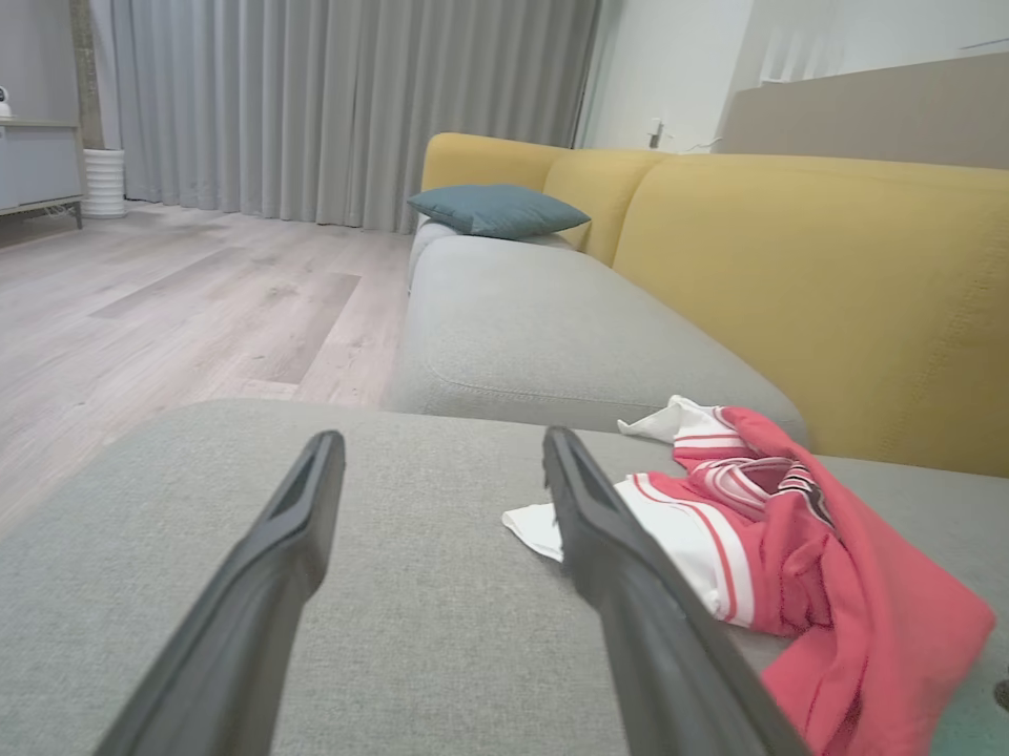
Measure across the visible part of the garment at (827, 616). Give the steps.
Actual size ≈ 20.4 cm
Endpoints: (658, 473), (941, 713)
Size in the image = √((941 − 658)² + (713 − 473)²) = 371 px
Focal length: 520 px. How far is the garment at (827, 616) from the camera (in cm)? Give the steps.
Distance from the camera = focal length × actual size ÷ size in the image = 520 × 20.4 ÷ 371 = 28.6 cm
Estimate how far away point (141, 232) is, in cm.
269.7
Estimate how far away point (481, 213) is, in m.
1.625
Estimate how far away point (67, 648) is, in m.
0.231
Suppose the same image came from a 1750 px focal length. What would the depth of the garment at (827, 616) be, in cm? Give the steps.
Distance from the camera = focal length × actual size ÷ size in the image = 1750 × 20.4 ÷ 371 = 96.2 cm
